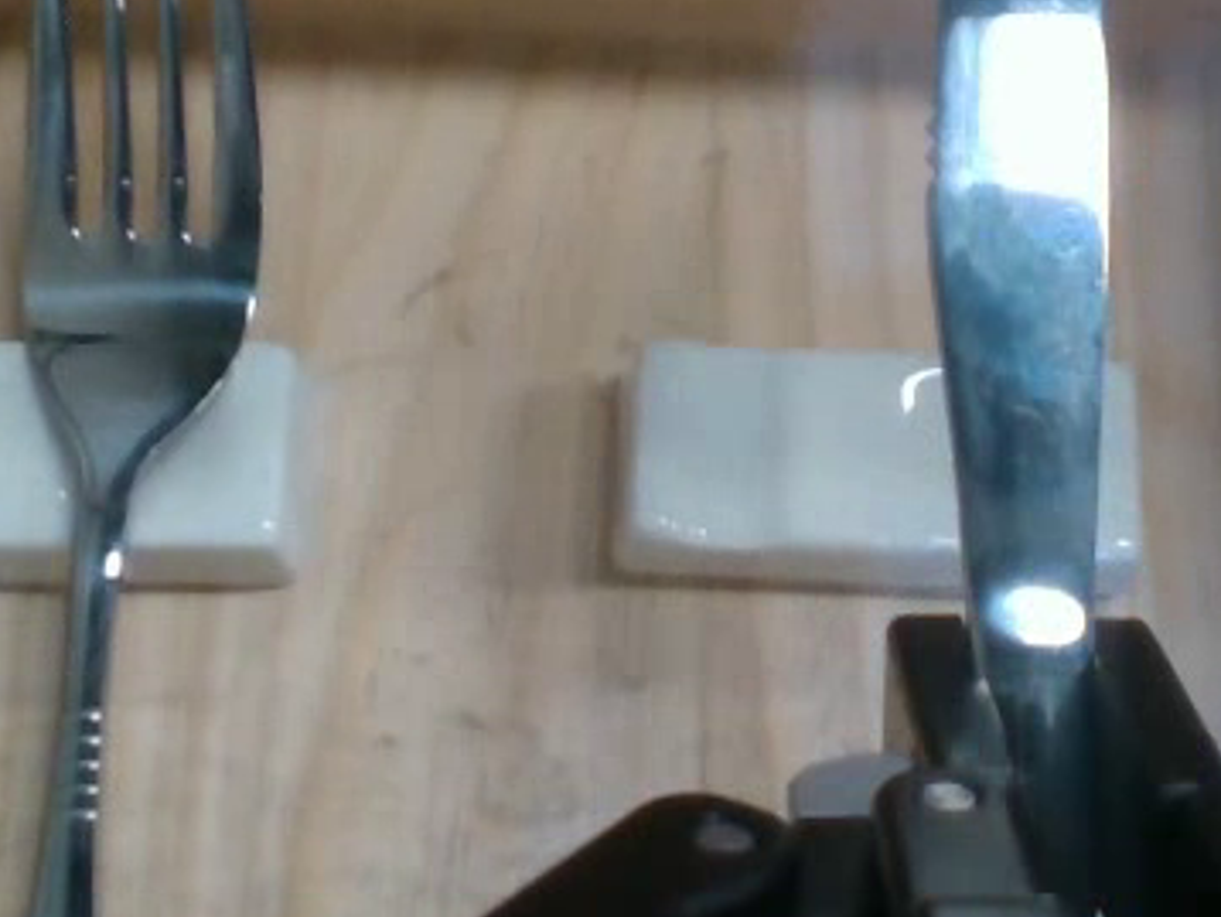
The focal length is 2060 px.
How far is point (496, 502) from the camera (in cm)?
30.8
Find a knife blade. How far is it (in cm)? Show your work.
Position in the image: (1018, 131)
Endpoints: (932, 245), (1106, 245)
Span in pixels = 1106 - 932 = 174 px
Real span: about 1.4 cm
Depth = focal length * real span / span in pixels = 2060 * 1.4 / 174 = 16.6 cm
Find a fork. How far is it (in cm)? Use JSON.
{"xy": [131, 318], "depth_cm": 29.0}
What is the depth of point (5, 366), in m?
0.29
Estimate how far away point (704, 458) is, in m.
0.29
